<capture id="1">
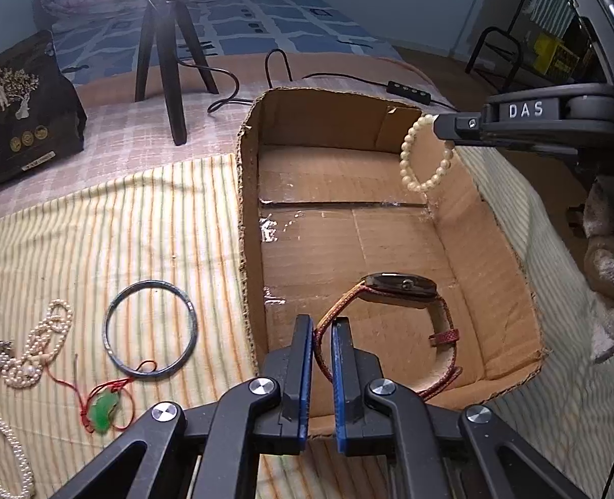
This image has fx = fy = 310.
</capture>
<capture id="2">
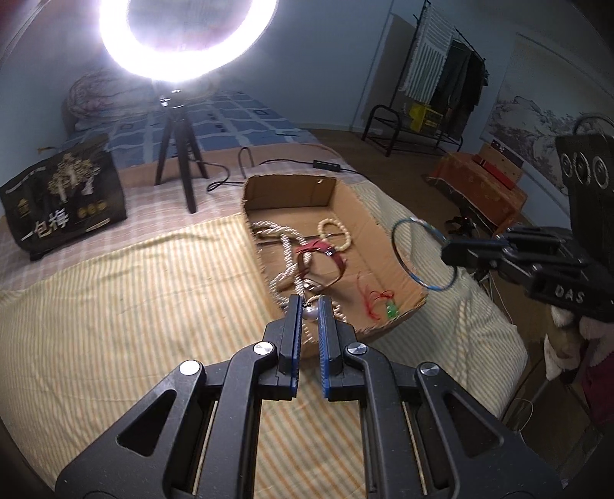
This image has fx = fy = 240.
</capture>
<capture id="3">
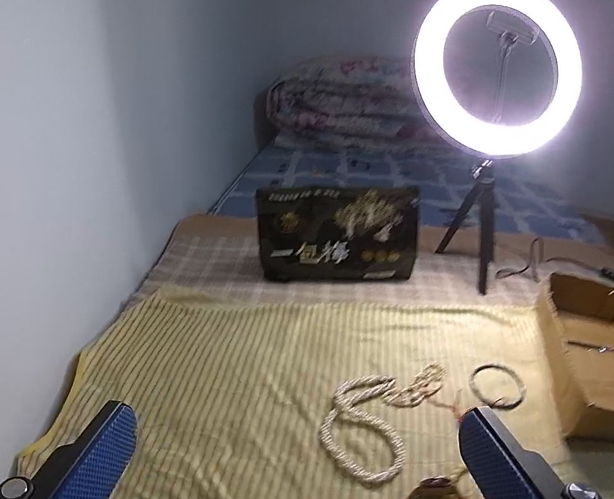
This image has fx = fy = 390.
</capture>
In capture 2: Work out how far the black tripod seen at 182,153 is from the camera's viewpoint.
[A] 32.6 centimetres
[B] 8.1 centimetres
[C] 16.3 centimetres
A
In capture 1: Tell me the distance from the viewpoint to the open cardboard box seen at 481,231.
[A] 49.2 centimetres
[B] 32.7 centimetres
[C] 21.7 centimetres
C
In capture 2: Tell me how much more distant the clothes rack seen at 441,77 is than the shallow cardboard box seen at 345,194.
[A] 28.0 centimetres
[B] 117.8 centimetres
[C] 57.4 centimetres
B
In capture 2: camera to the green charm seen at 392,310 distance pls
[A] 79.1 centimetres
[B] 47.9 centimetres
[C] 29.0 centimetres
C
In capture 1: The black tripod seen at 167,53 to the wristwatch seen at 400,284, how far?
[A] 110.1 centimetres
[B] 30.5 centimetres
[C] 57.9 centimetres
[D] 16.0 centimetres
B
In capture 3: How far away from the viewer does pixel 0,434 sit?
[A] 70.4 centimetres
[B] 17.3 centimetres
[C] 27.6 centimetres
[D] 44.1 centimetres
C
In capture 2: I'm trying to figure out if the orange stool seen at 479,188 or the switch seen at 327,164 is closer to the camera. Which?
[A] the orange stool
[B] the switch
B
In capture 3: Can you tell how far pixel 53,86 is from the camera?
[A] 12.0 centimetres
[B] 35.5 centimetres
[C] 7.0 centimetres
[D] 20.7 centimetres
B
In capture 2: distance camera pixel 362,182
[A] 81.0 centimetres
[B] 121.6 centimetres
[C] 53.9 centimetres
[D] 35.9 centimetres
C
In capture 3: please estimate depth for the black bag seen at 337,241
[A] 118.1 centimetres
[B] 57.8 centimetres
B
